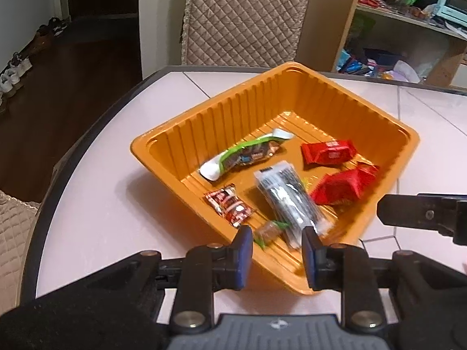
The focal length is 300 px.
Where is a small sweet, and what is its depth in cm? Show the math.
Pixel: (224, 199)
Opposite edges: (217, 190), (245, 220)
Span in pixels = √((245 − 217)² + (220 − 190)²) = 41 px
True span ≈ 4.3 cm
Depth = focal length × true span / span in pixels = 300 × 4.3 / 41 = 31.5 cm
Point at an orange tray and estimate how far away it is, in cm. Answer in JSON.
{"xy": [289, 96], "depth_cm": 44.0}
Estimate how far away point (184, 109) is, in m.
0.421
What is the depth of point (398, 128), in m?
0.373
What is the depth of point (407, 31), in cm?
136.1
